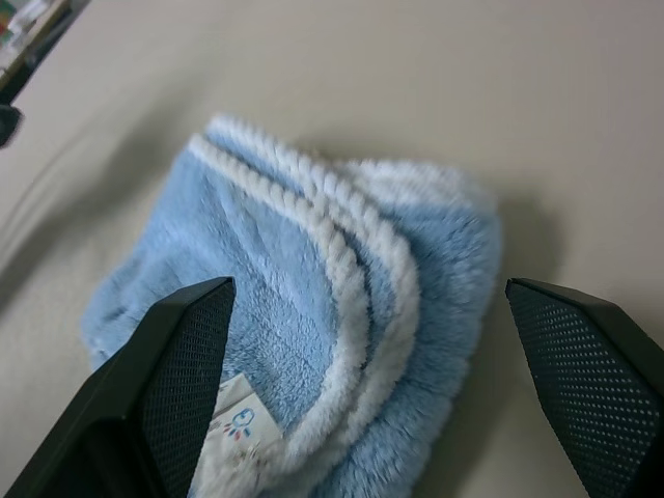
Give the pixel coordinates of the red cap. Can't see any red cap
What's the depth of the white tag in this frame, in centimeters? Round it. Digits only. 13
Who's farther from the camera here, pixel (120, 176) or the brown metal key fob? Brown metal key fob not visible
